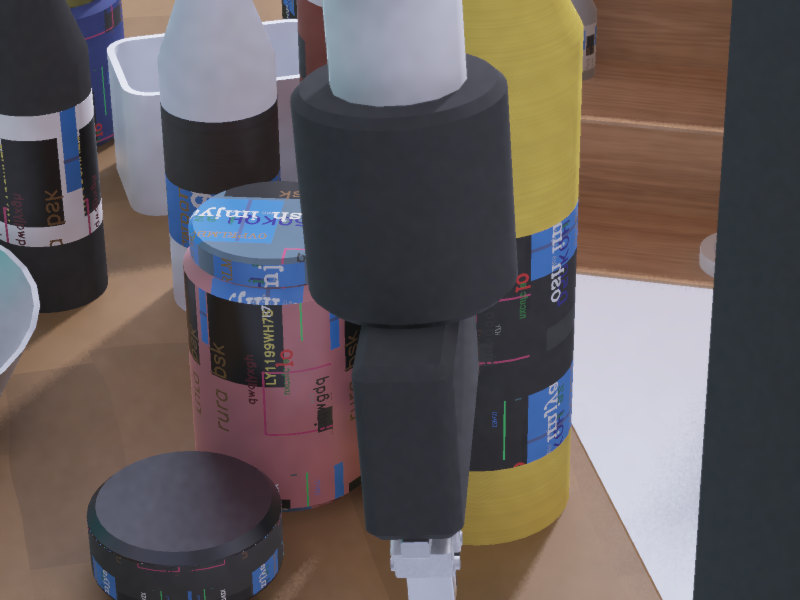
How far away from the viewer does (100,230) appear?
47.43 inches

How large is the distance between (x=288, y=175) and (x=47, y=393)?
239mm

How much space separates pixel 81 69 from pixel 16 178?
0.07m

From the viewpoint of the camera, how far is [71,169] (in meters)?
1.17

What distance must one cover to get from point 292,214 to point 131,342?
0.650 ft

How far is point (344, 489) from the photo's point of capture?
1040 mm

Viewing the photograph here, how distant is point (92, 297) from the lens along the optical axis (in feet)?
3.97

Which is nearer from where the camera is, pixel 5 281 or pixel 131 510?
pixel 131 510

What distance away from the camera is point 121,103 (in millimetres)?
1281

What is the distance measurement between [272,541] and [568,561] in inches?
5.24

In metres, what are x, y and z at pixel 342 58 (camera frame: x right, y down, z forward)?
(-0.017, -0.073, 0.687)

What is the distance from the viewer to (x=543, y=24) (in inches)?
35.80

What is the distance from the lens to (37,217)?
1173 mm

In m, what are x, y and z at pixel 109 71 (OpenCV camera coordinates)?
(-0.169, -0.133, 1.315)

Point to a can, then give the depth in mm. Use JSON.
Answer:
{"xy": [186, 529], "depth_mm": 970}

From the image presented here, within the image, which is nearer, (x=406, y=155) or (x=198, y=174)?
(x=406, y=155)

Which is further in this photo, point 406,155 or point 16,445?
point 16,445

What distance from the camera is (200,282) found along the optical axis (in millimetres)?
994
